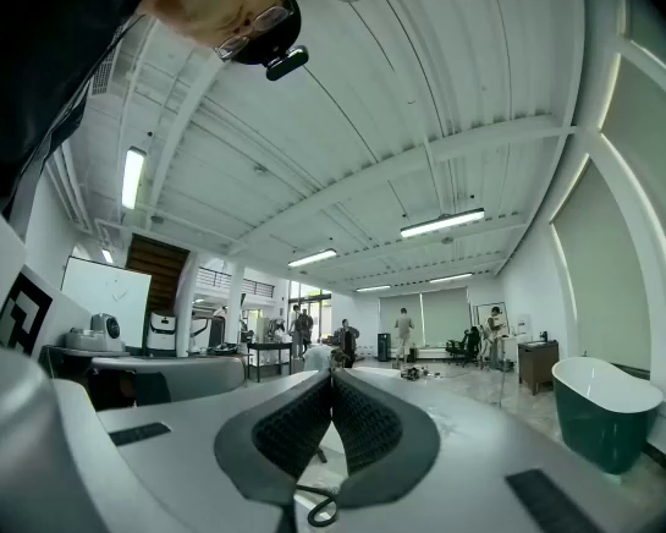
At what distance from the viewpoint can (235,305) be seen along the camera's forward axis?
383.4 cm

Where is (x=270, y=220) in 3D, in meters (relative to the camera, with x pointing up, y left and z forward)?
(0.750, 1.006, 2.898)

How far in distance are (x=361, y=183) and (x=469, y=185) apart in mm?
1502

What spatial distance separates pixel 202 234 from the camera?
3.309 m

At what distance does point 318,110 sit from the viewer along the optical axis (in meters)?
1.381

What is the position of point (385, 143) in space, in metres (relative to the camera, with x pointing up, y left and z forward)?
(1.263, -0.533, 1.693)

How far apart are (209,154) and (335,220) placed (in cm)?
201.6

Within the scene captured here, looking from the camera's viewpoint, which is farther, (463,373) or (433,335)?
(433,335)

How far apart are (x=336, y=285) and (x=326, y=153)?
13.882 feet

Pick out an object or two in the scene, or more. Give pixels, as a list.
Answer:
- hose (323, 510)

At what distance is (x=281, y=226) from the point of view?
110.54 inches

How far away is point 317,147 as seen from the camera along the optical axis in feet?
5.790

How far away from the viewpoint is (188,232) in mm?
3192

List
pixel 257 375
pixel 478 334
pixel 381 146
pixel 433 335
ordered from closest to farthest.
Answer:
pixel 381 146, pixel 257 375, pixel 478 334, pixel 433 335

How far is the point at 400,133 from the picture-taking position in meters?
1.569

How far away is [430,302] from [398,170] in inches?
202.88

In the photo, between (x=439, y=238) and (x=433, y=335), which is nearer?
(x=439, y=238)

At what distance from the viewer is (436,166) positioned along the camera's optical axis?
1874mm
